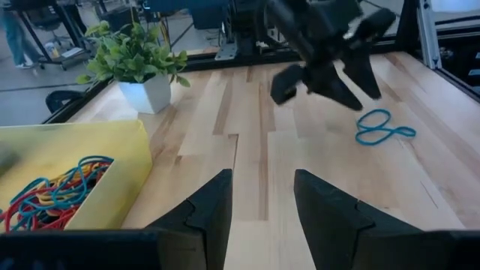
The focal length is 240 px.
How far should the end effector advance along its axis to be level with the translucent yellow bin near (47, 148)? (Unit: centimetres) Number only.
24
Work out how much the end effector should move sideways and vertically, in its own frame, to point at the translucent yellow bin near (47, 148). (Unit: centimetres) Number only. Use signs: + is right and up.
(-30, -8)
